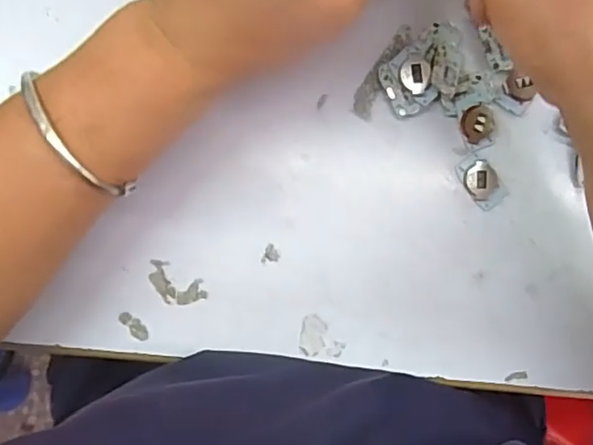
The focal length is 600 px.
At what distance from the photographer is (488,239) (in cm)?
32.5

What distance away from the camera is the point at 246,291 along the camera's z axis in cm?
32.1

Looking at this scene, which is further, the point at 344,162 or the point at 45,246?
the point at 344,162

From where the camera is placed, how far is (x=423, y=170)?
1.062 feet

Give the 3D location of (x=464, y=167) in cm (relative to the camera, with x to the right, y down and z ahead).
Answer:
(9.3, -3.0, 32.3)

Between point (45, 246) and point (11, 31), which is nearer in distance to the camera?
point (45, 246)

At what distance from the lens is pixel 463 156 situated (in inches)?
12.76

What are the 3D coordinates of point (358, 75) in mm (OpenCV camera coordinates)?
(34, -79, 325)

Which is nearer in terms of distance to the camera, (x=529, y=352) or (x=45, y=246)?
(x=45, y=246)

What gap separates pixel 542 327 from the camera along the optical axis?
1.073 feet

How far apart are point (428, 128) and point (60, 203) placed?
0.187 metres

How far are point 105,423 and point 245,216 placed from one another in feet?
0.433

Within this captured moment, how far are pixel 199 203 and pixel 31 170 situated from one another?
93 mm

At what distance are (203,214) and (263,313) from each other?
62mm

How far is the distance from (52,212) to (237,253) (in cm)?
9.9

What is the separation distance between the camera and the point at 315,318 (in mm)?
322

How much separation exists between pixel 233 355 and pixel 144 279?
61mm

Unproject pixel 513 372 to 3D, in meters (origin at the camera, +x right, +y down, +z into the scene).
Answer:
(0.124, 0.086, 0.327)

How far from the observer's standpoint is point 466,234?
0.324 m

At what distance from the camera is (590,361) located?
1.084 feet

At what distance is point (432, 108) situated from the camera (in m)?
0.322
